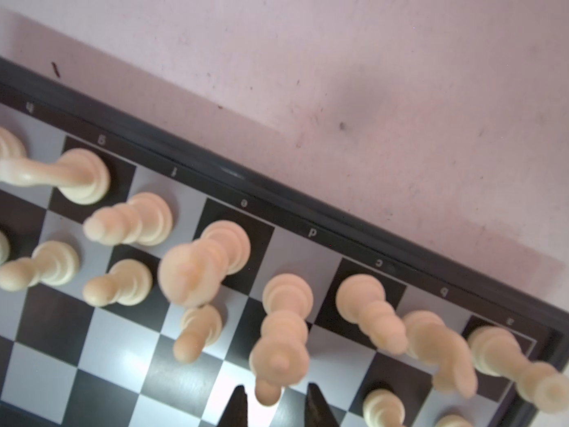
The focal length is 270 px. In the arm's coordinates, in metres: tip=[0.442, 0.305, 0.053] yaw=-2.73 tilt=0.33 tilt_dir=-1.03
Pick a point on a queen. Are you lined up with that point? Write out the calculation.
Queen: at (285, 296)
Going straight down, the gripper lands at: (270, 400)
Offset right in the picture ≈ 0.005 m
Offset up in the picture ≈ 0.033 m
Picture right, in the arm's axes = (cos(yaw), sin(yaw)) = (cos(-2.73), sin(-2.73)) = (-0.916, -0.400)
Picture up, in the arm's axes = (-sin(yaw), cos(yaw)) = (0.400, -0.916)
Move = offset right × picture right + offset up × picture up = 0.005 × (-0.916, -0.400) + 0.033 × (0.400, -0.916) = (0.009, -0.032) m
Target = tip + move = (0.442, 0.305) + (0.009, -0.032) = (0.451, 0.273) m
Distance to move = √(0.009² + (-0.032)²) = 0.033 m
Lined up (within 0.02 m)? 0.033 ≥ 0.02, so no
